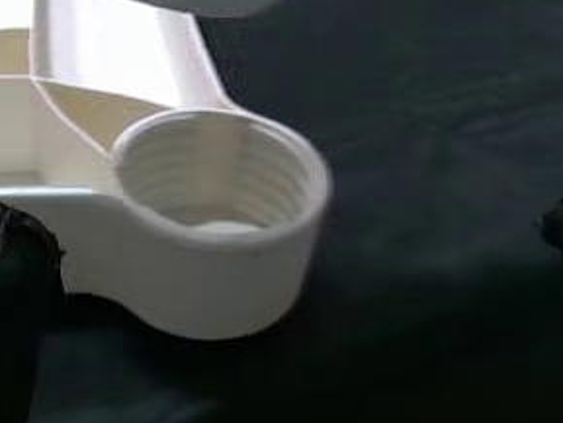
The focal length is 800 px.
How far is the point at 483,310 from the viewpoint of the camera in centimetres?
21.8

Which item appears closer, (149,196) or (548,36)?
(149,196)

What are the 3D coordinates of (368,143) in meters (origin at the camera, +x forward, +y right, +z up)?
(0.266, 0.029, 0.023)

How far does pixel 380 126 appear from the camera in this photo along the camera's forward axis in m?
0.277

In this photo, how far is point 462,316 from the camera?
0.213 m

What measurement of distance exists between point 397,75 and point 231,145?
0.454 ft

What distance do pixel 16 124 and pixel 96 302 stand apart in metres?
0.052

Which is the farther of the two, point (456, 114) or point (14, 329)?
point (456, 114)

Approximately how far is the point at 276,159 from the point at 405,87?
13.2cm

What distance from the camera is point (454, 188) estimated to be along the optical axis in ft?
0.827

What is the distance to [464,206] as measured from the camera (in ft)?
0.804

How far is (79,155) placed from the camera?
0.186m

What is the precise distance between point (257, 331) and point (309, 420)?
0.024 metres

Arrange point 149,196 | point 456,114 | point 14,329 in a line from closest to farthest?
point 14,329 → point 149,196 → point 456,114

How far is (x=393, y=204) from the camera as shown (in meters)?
0.240

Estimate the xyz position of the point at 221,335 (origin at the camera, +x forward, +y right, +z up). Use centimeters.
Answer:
(18.6, -1.4, -2.9)

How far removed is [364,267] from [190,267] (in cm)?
5.8

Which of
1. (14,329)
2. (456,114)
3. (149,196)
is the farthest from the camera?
(456,114)

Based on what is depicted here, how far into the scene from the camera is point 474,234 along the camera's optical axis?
9.24 inches

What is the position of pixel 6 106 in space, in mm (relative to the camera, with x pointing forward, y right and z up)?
(201, -71, 27)

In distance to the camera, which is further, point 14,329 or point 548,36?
point 548,36

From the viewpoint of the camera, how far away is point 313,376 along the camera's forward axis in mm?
188
